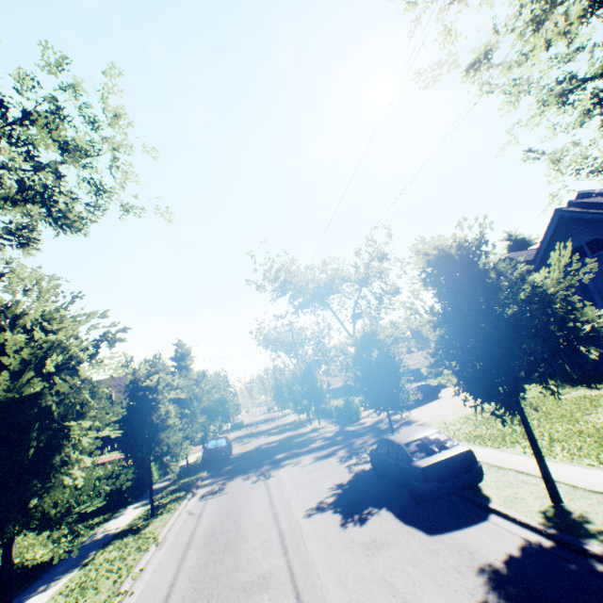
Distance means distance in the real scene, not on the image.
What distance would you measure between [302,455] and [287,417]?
35418mm

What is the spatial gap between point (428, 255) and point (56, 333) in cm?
977

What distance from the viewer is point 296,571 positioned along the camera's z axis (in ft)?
21.5

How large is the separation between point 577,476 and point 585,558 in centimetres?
357

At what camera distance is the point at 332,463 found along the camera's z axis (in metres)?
15.0

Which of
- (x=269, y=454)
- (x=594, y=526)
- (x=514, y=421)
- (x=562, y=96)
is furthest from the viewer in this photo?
(x=269, y=454)

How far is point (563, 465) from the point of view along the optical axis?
28.2 ft

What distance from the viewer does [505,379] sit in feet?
24.5

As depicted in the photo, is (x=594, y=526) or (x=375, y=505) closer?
(x=594, y=526)

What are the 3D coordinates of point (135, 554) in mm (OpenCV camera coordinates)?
(-4968, 7558, 9008)

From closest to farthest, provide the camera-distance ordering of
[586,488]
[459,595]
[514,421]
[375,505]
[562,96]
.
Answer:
[459,595] → [562,96] → [586,488] → [375,505] → [514,421]

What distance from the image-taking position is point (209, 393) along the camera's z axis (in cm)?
2619

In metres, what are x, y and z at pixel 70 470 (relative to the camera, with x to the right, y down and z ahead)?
(-4.09, 2.99, 5.34)

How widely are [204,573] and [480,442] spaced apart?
37.9 feet

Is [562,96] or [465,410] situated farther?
[465,410]

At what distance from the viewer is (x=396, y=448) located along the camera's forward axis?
948 cm

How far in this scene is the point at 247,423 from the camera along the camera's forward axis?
61500mm

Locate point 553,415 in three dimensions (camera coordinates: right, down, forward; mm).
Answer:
(11246, 5066, 13453)

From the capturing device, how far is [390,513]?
27.2ft

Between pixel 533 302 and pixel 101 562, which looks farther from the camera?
pixel 101 562

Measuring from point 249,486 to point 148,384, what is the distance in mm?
6674

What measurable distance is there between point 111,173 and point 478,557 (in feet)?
51.5

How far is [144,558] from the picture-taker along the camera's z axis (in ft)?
28.4
